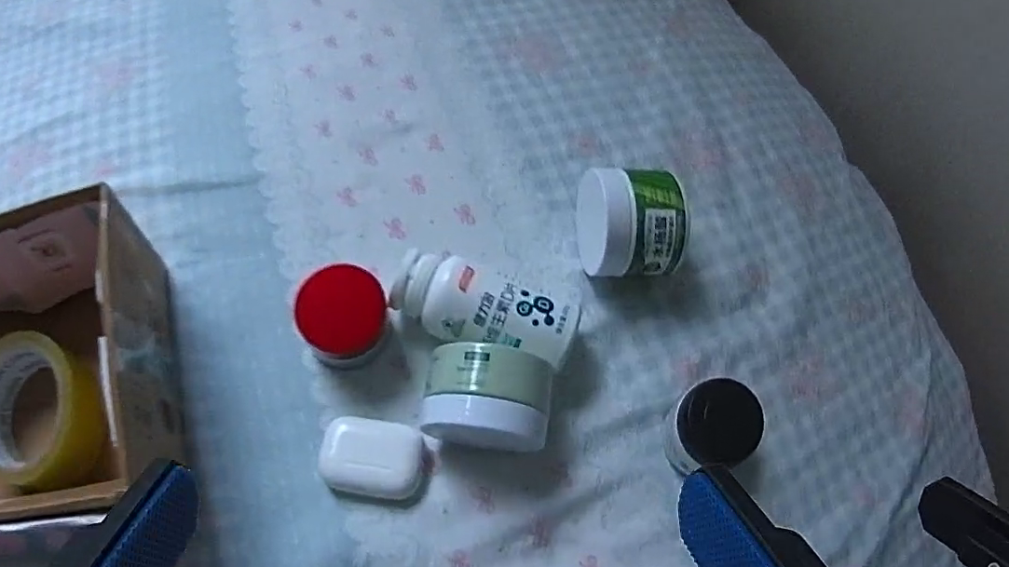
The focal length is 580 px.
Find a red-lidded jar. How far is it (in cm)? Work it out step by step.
Position in the image: (339, 303)
Opposite edges: (294, 320), (388, 311)
Size in the image = √((388 − 294)² + (320 − 311)²) = 94 px
Actual size ≈ 5.2 cm
Depth = focal length × actual size / size in the image = 580 × 5.2 / 94 = 32.1 cm
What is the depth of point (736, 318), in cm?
35.5
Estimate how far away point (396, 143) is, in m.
0.394
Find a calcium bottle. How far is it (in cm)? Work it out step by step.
Position in the image: (464, 303)
Opposite edges: (394, 280), (573, 337)
Size in the image = √((573 − 394)² + (337 − 280)²) = 188 px
Actual size ≈ 10.3 cm
Depth = focal length × actual size / size in the image = 580 × 10.3 / 188 = 31.8 cm
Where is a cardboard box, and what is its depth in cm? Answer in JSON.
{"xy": [70, 269], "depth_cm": 30.6}
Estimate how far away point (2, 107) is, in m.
0.390
